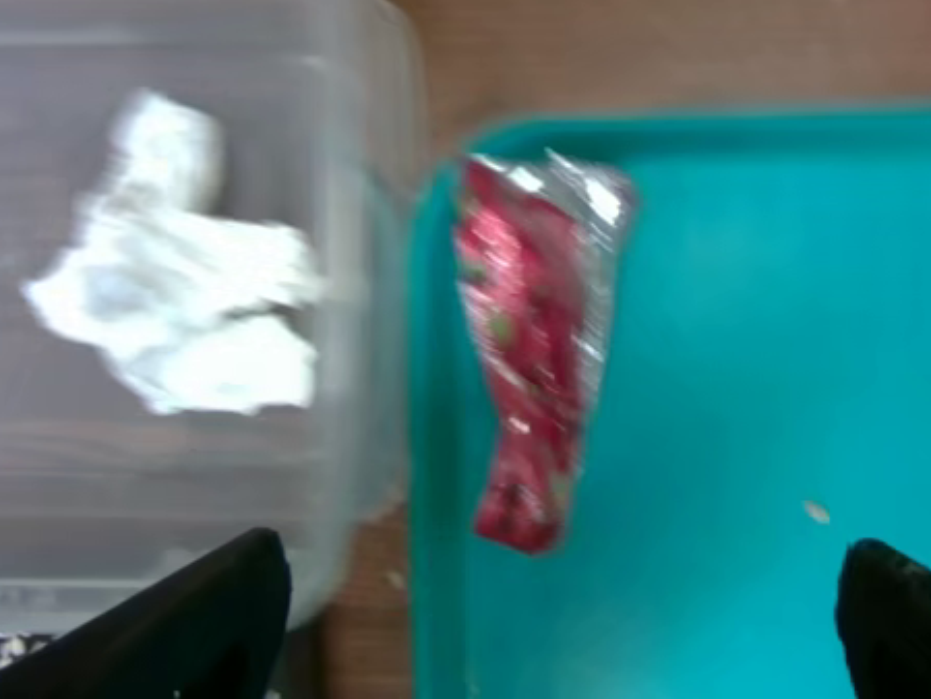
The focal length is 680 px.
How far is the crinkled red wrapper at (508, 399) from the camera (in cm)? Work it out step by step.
True size ≈ 13.8 cm
Endpoints: (484, 534), (554, 155)
Size in the image = √((554 - 484)² + (534 - 155)²) = 385 px
Distance = focal length × true size / size in the image = 680 × 13.8 / 385 = 24.4 cm
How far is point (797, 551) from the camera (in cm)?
24.4
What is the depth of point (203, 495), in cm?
25.4
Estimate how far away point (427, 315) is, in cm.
24.0
